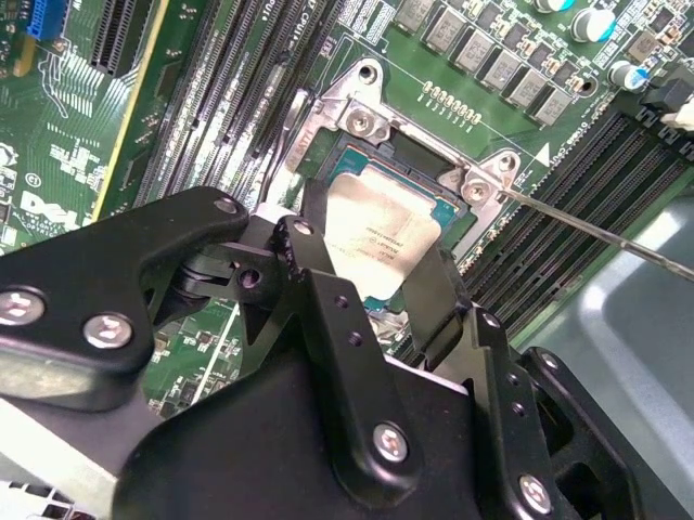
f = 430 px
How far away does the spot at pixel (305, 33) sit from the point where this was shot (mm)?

127

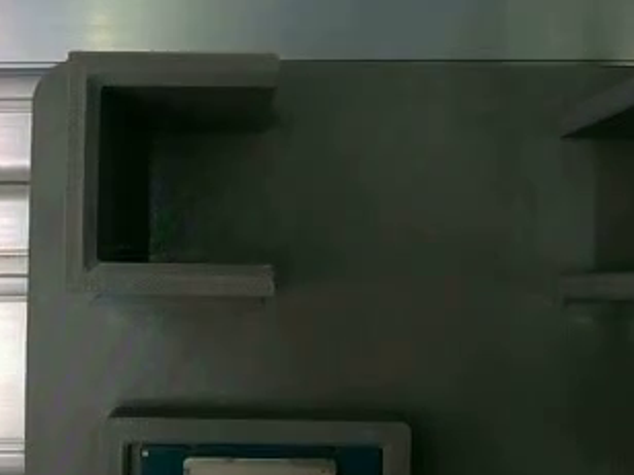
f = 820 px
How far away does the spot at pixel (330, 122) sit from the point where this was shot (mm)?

168

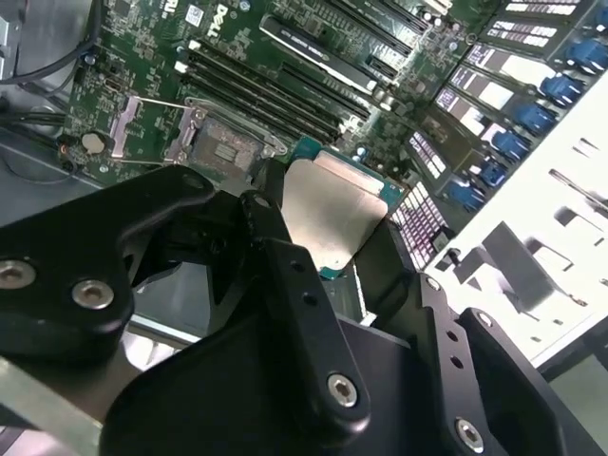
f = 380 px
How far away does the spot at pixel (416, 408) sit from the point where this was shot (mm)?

74

